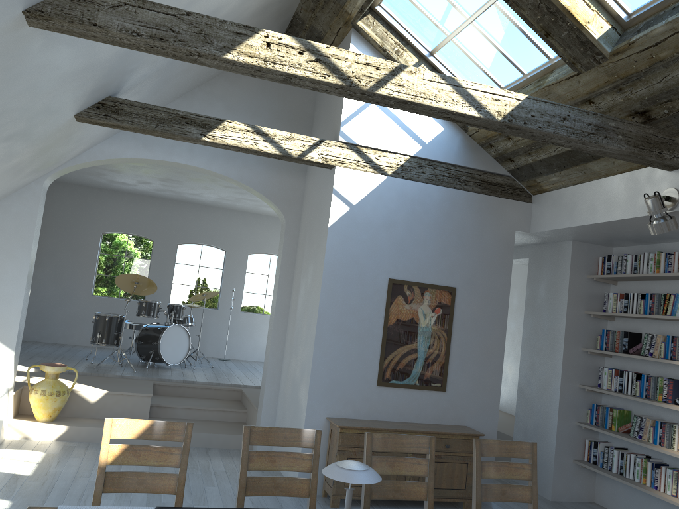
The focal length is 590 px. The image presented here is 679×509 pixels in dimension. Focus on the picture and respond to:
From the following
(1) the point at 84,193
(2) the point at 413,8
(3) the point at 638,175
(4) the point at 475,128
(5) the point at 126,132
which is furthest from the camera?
(1) the point at 84,193

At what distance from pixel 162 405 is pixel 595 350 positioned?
198 inches

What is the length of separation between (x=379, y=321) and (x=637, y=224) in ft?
8.08

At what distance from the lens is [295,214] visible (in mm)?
6832

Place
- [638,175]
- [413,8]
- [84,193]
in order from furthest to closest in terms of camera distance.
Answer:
1. [84,193]
2. [413,8]
3. [638,175]

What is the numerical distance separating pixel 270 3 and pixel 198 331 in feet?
24.2

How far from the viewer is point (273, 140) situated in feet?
18.1

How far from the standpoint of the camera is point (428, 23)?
552cm

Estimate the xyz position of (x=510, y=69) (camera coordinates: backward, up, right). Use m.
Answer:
(-5.34, 1.68, 1.56)

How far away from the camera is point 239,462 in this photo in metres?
6.23

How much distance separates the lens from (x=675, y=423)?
17.7 ft

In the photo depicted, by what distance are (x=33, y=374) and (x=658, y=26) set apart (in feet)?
24.4

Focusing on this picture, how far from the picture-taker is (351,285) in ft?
18.5

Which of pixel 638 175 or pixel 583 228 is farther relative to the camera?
pixel 583 228

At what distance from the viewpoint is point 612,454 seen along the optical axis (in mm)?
5919

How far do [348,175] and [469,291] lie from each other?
1.72m

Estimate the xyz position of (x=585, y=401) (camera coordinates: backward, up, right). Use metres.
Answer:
(-6.35, -1.59, 2.66)

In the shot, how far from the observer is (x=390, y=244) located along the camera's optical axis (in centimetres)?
579

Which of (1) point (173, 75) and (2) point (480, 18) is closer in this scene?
(2) point (480, 18)

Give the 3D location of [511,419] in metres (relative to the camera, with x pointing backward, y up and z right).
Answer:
(-8.33, -2.34, 2.44)

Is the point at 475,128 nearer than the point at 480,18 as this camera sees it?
No

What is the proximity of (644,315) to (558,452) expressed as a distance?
174 cm

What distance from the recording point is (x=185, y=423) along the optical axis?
3261 millimetres
